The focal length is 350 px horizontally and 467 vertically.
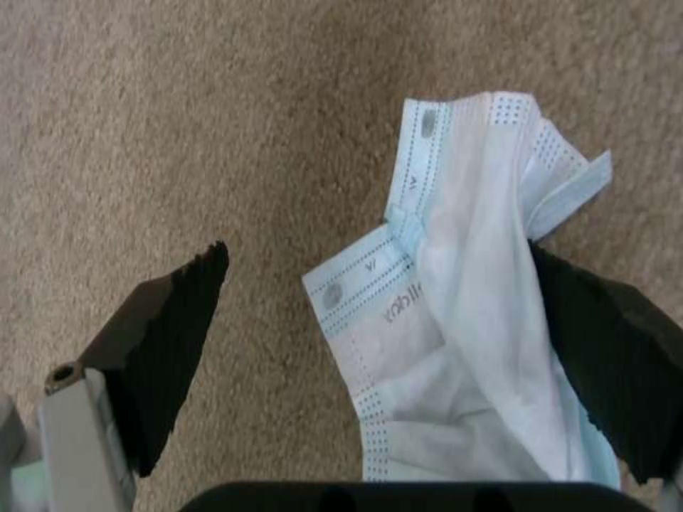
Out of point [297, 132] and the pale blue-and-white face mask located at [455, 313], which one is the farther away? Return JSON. {"answer": "point [297, 132]"}
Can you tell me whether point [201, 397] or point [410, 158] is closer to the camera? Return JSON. {"answer": "point [410, 158]"}
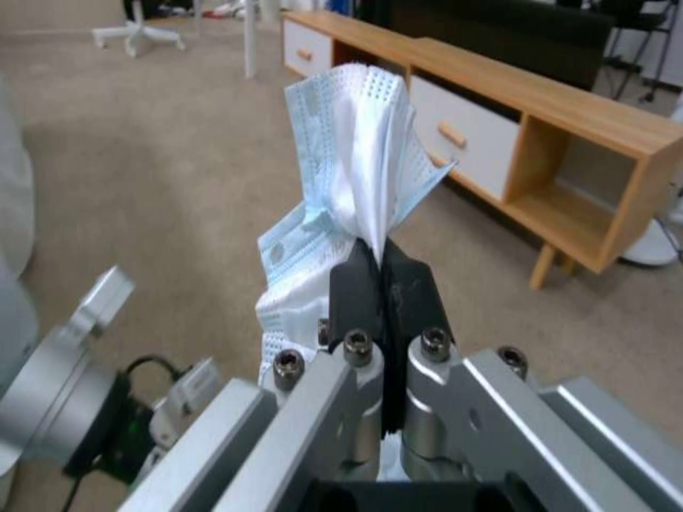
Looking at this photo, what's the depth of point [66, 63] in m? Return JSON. {"answer_m": 2.369}
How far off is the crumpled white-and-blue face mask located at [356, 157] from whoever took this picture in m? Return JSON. {"answer_m": 0.127}
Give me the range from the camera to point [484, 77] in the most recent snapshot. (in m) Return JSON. {"answer_m": 1.156}
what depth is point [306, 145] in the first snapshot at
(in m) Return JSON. {"answer_m": 0.148}
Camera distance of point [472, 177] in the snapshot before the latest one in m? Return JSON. {"answer_m": 0.112}
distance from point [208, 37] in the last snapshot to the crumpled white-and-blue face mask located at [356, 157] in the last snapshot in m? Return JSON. {"answer_m": 3.602}
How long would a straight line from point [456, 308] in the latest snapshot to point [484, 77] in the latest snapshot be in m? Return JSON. {"answer_m": 0.600}
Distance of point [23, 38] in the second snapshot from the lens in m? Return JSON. {"answer_m": 2.739}
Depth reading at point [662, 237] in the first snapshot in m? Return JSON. {"answer_m": 0.103}
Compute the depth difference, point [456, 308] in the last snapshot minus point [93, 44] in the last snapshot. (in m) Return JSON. {"answer_m": -1.757}
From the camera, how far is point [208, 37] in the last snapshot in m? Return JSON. {"answer_m": 3.169}
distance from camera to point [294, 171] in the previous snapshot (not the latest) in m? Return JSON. {"answer_m": 0.149}
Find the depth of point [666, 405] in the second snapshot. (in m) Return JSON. {"answer_m": 0.830}
